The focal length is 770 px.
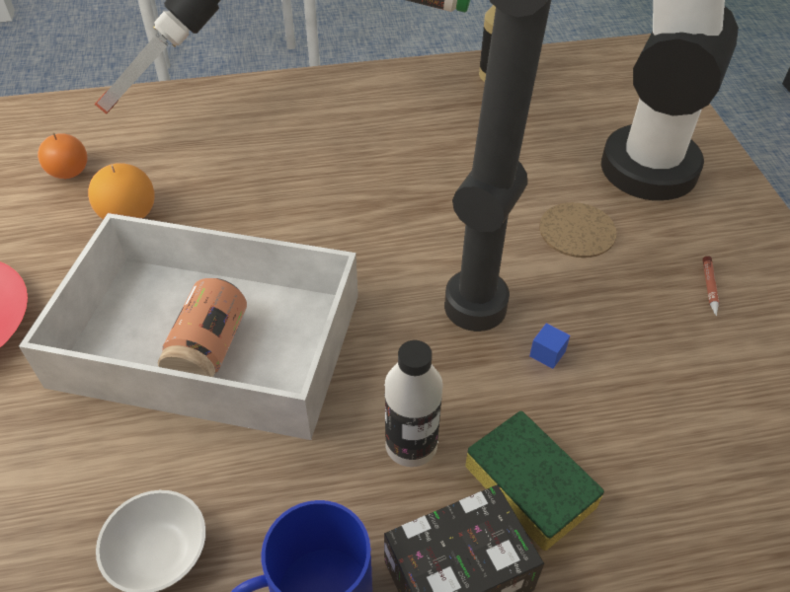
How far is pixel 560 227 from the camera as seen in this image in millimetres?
998

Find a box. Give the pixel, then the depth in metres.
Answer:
[464, 549], 0.657 metres

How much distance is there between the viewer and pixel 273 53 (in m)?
2.354

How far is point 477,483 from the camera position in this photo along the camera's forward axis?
2.512ft

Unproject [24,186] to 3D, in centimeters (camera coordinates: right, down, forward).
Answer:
(-50.3, -14.8, 105.0)

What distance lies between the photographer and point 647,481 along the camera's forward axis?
0.768m

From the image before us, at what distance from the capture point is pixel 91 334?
88.1 cm

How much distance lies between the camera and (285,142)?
1.115 metres

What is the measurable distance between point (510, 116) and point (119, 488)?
20.25 inches

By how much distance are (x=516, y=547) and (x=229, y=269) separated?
18.66 inches

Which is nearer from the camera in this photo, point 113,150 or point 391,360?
point 391,360

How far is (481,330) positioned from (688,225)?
33.5 centimetres

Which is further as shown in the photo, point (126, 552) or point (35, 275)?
point (35, 275)

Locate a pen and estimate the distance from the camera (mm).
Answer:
(711, 283), 926 mm

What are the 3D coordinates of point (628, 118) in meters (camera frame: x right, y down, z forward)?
(0.349, -0.265, 1.155)

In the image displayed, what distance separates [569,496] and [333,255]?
0.361m

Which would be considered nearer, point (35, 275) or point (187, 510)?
point (187, 510)

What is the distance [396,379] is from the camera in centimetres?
69.3

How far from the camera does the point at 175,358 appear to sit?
79.1 cm
